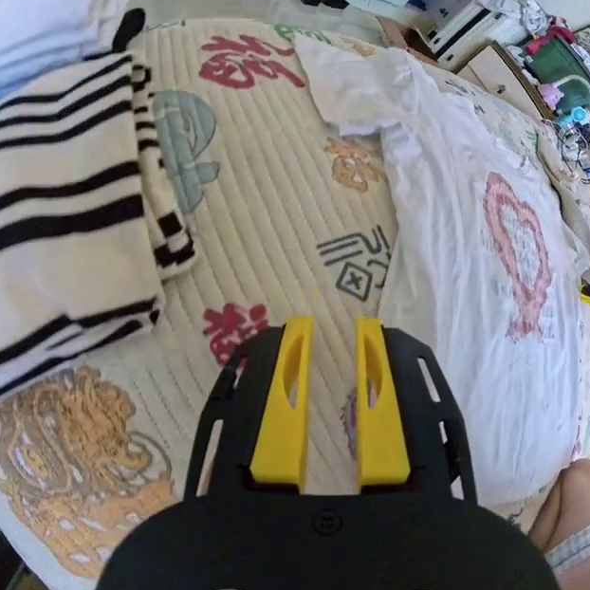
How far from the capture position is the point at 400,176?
9.81 inches

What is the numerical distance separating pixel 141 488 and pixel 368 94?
46.6cm

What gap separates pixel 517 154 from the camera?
44.0cm

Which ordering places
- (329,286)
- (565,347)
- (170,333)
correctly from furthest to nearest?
(565,347) > (329,286) > (170,333)

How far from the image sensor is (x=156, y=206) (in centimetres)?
14.7

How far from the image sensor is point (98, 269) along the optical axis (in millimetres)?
125

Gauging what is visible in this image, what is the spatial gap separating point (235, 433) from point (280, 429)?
1.3 centimetres

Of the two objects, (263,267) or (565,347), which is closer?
(263,267)

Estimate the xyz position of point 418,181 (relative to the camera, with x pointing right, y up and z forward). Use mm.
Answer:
(136, 131, 264)

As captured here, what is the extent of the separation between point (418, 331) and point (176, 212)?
21.7 cm

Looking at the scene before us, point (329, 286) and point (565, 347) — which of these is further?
point (565, 347)

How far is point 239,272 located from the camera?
0.20m

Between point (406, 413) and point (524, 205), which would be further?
point (524, 205)

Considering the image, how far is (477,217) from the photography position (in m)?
0.30

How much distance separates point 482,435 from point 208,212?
0.37m

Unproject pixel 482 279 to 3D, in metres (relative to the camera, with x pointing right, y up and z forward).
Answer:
(0.231, 0.023, 0.277)

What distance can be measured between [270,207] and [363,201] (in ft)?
0.28

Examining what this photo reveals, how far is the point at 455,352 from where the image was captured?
9.40 inches

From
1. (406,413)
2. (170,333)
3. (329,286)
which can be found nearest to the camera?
(406,413)

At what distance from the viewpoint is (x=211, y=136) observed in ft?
0.68

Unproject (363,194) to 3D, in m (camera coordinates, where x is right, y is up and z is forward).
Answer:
(0.062, 0.094, 0.231)

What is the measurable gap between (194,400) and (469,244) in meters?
0.34

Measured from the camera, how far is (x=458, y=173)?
306 millimetres
